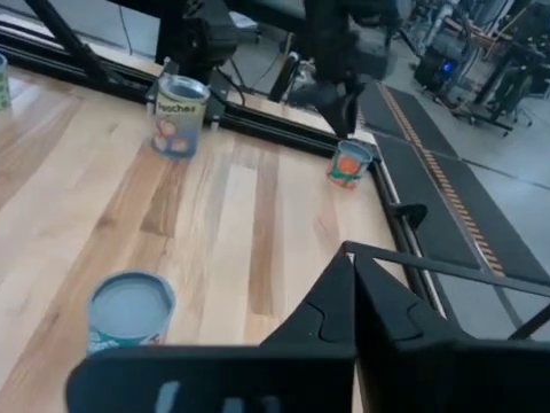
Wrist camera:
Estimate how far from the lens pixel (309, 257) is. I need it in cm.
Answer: 47.4 cm
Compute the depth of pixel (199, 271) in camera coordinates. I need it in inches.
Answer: 16.1 in
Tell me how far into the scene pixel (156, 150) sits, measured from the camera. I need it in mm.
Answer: 546 mm
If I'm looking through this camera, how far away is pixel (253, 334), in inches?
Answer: 14.5 in
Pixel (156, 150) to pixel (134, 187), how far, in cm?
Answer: 8.8 cm
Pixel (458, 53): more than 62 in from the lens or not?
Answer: yes
